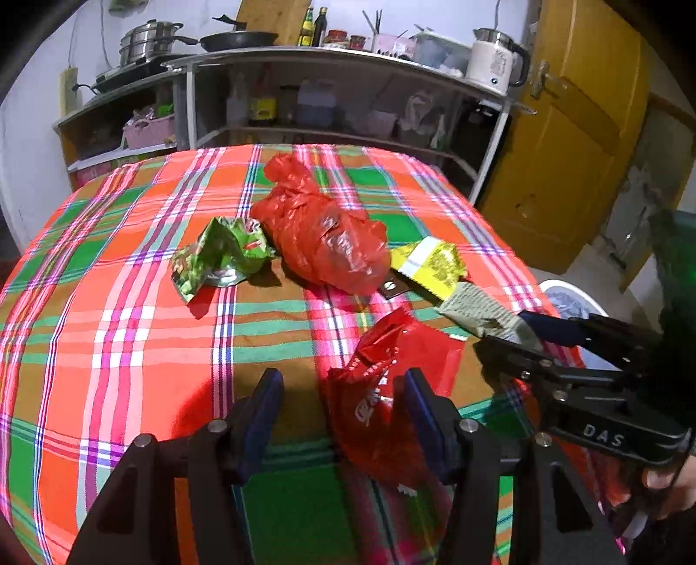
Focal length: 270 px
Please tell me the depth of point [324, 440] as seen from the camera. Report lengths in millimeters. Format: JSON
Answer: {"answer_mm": 106}
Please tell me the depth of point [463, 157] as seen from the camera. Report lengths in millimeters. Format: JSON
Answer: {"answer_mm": 936}
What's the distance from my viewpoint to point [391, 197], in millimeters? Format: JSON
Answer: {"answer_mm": 267}
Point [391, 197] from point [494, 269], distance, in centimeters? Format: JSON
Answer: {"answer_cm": 13.0}
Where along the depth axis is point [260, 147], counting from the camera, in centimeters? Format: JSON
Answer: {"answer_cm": 30.8}
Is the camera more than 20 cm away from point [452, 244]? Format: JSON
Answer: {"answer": false}
